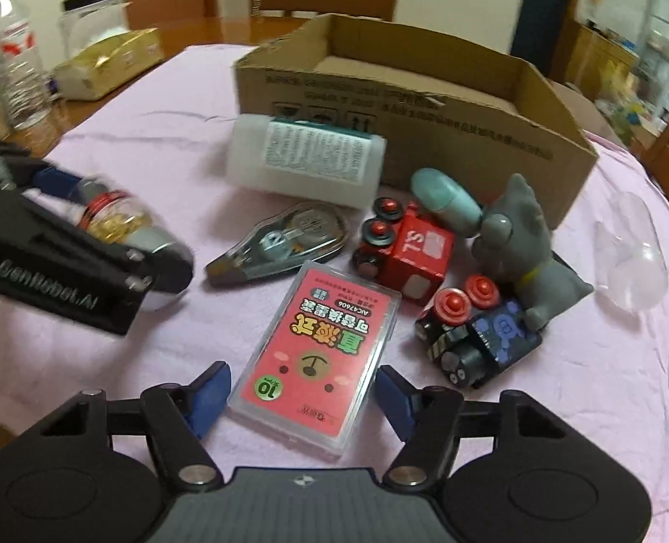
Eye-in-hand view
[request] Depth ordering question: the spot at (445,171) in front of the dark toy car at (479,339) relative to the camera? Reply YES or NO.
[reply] NO.
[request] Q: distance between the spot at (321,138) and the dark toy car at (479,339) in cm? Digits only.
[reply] 12.6
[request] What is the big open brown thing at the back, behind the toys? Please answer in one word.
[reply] Box
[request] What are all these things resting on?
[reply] They are resting on a table covered with a pale pink cloth.
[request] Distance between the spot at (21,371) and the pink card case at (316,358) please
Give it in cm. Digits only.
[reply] 16.8
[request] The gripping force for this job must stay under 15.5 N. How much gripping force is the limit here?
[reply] Under 15.5 N
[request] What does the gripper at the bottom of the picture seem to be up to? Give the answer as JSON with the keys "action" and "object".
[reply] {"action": "grasping", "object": "flat pink case"}
